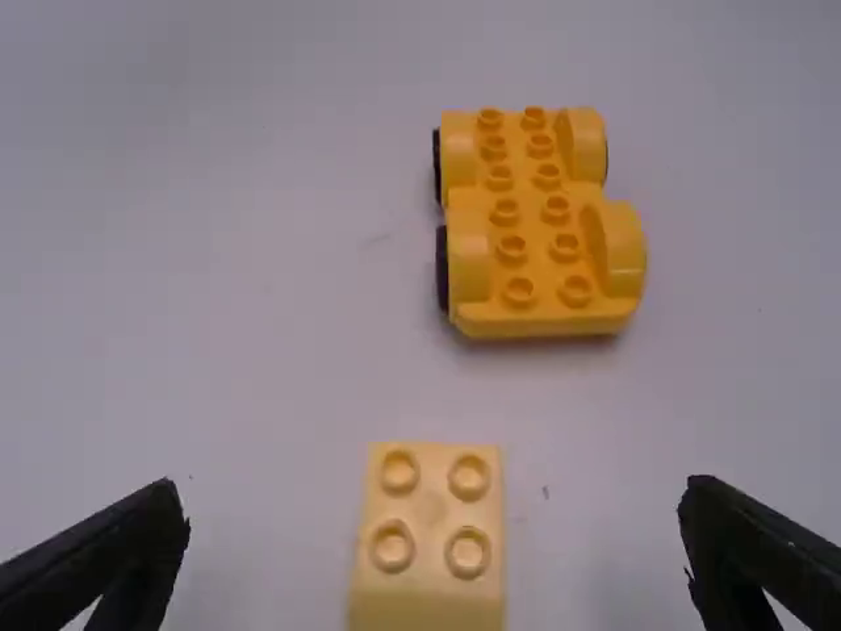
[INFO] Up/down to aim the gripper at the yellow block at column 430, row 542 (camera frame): Down
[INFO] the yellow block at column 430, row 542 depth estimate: 11 cm
